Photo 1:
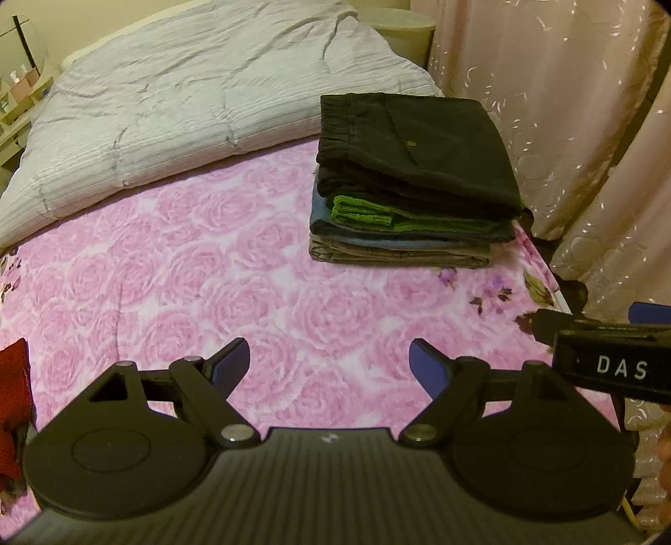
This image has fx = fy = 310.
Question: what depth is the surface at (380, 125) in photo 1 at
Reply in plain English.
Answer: Close to 42.4 cm.

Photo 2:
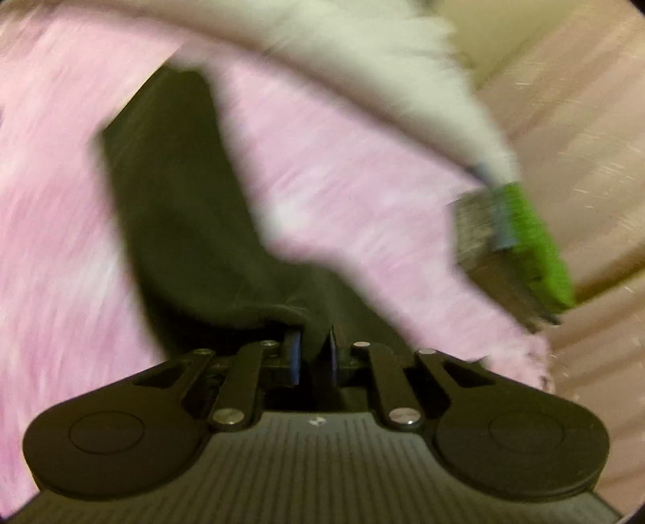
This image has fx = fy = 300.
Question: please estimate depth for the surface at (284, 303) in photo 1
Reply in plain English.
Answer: Estimated at 49.4 cm.

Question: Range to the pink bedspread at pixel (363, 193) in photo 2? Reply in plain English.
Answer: 37.6 cm or so.

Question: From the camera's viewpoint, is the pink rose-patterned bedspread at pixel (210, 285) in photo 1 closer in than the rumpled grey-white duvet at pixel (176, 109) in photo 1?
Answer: Yes.

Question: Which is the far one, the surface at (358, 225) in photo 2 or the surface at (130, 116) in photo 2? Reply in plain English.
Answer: The surface at (358, 225) in photo 2, by depth.

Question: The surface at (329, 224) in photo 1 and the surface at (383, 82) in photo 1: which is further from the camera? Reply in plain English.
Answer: The surface at (383, 82) in photo 1 sits farther back.

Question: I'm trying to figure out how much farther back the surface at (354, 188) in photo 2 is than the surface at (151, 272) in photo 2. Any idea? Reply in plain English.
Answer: My estimate is 18.8 cm.

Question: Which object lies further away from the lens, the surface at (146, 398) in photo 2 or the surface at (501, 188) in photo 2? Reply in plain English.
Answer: The surface at (501, 188) in photo 2 is deeper.

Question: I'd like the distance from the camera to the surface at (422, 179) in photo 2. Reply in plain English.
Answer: The camera is 49.5 cm from the surface at (422, 179) in photo 2.

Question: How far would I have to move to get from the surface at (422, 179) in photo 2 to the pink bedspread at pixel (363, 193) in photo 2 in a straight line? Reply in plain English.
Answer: The distance is about 18.3 cm.

